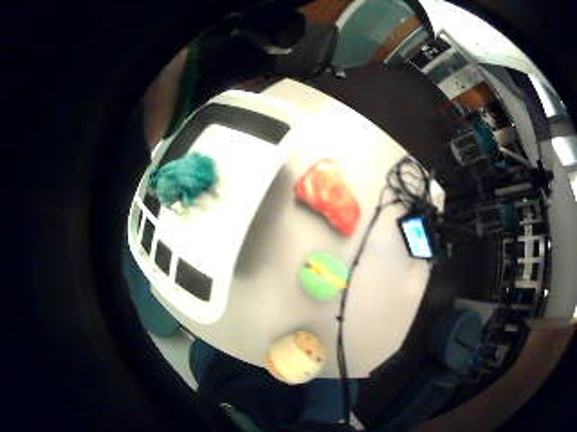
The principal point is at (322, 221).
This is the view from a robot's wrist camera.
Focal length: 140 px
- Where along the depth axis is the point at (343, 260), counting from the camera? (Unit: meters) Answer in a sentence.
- Seen from the camera, the point at (343, 260) lies at a depth of 0.306 m.
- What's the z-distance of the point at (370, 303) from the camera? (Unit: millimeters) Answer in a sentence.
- The z-distance from the camera to the point at (370, 303) is 301 mm.
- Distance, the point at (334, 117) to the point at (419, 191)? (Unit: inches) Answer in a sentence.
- Going straight from the point at (334, 117) to the point at (419, 191) covers 14.6 in.
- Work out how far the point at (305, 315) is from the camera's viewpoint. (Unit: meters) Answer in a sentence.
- The distance from the camera to the point at (305, 315) is 0.263 m.
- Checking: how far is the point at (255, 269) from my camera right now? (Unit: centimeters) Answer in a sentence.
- Along the camera's viewing axis, the point at (255, 269) is 26.2 cm out.
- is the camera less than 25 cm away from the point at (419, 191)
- no
